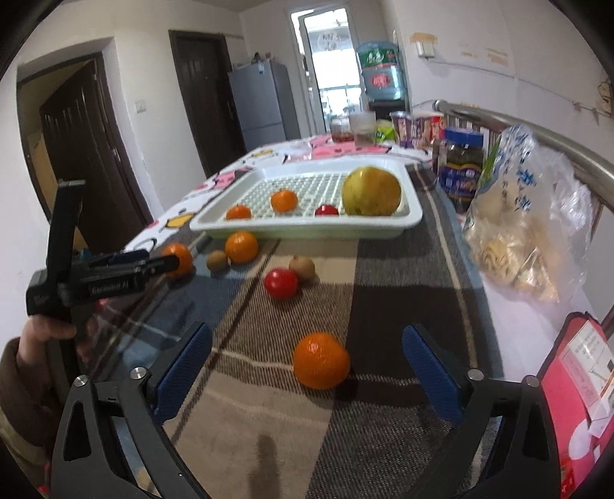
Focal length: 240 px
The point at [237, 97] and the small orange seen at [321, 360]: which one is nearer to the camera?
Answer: the small orange seen at [321, 360]
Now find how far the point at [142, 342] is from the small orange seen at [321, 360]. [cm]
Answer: 19.4 centimetres
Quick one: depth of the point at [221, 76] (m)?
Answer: 1.888 metres
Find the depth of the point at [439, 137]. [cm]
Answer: 59.7 centimetres
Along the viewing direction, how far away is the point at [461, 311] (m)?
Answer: 0.167 metres
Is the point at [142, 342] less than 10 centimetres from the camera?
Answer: no
